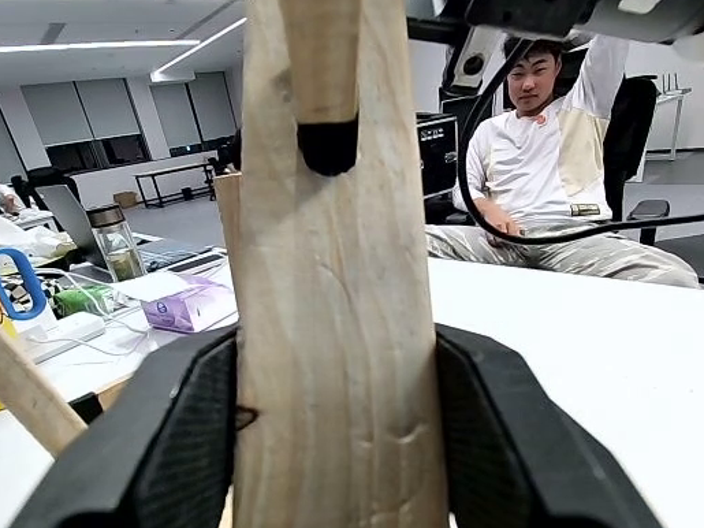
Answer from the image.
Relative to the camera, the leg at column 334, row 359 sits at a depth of 0.08 m.
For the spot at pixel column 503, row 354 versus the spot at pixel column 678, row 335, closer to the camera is the spot at pixel column 503, row 354.
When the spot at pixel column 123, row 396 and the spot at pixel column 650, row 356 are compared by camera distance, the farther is the spot at pixel column 650, row 356.
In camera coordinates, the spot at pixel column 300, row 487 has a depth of 0.07 m.
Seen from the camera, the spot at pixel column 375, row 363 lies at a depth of 0.08 m.
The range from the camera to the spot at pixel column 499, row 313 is 0.52 m.
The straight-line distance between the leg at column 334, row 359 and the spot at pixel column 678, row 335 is 0.47 m.
